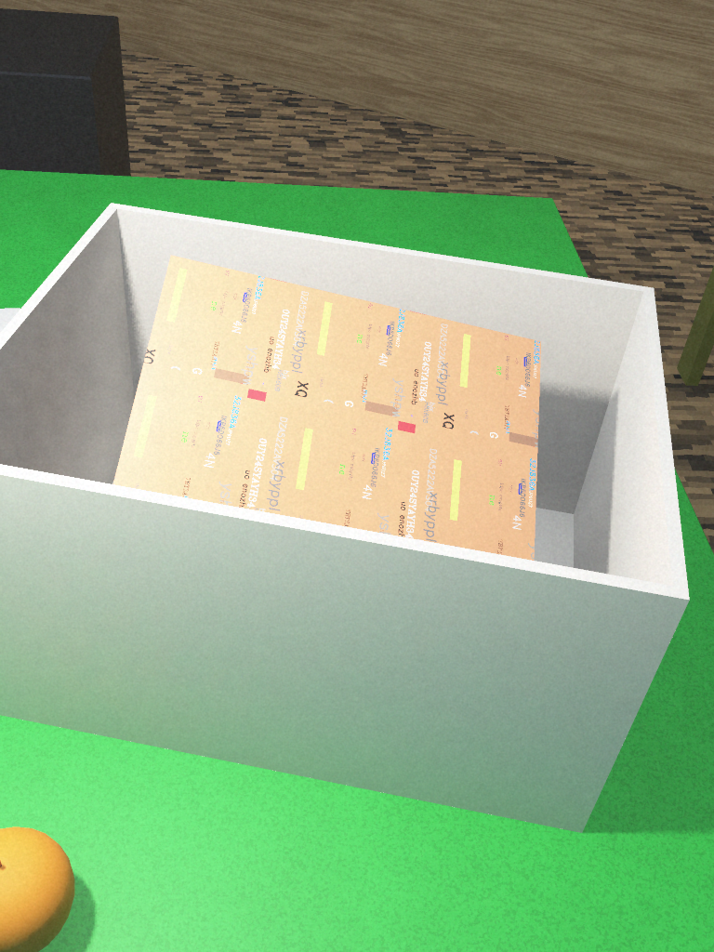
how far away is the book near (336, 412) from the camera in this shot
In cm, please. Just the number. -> 56.7
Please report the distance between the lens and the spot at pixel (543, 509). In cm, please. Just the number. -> 82.3
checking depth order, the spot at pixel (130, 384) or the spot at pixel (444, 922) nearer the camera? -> spot at pixel (444, 922)
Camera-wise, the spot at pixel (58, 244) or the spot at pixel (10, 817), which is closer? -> spot at pixel (10, 817)
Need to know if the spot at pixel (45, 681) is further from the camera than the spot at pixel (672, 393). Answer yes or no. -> no
